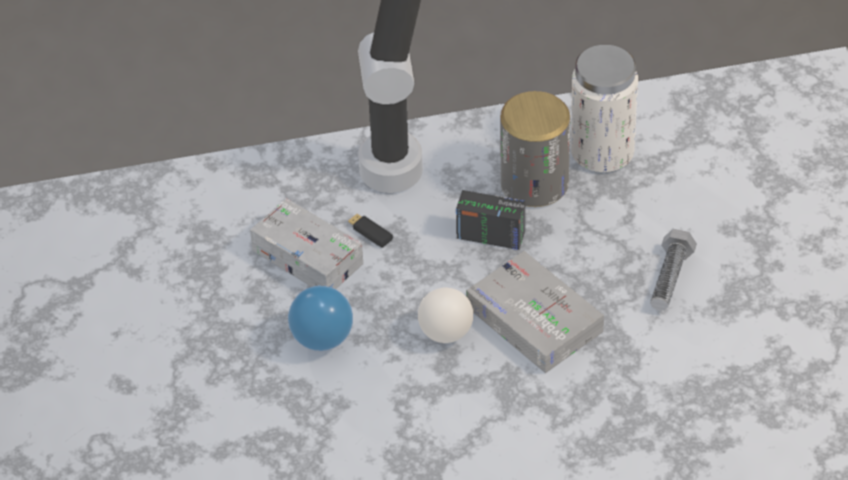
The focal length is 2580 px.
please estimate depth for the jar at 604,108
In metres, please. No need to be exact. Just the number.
2.7
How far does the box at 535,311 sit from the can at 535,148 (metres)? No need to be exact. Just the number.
0.2
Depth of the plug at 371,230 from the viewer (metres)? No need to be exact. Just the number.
2.7
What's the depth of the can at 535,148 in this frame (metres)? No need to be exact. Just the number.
2.7
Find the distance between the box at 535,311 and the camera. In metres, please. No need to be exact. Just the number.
2.6
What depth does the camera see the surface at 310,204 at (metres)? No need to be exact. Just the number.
2.8
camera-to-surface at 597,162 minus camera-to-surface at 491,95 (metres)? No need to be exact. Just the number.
-1.3
